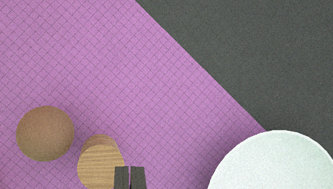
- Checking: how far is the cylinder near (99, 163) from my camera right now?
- 19.6 cm
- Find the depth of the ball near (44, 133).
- 18.2 cm
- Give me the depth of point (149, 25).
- 27.2 cm
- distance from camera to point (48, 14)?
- 23.4 cm
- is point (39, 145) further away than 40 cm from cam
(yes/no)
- no
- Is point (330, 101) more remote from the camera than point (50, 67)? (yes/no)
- yes
